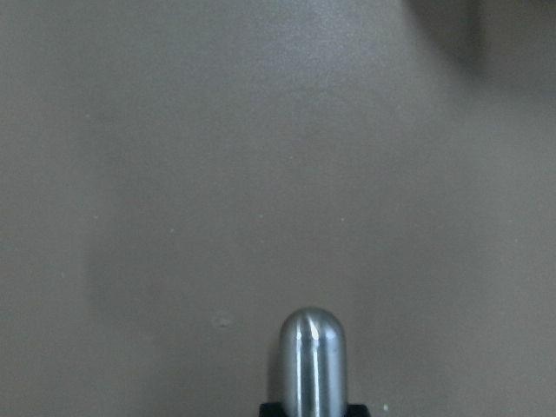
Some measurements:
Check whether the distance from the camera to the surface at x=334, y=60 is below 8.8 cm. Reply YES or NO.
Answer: NO
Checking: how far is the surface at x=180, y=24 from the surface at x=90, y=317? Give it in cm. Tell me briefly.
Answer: Best guess: 13.7 cm.
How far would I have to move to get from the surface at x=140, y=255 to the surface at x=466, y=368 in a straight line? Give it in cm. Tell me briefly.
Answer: Around 15.4 cm.
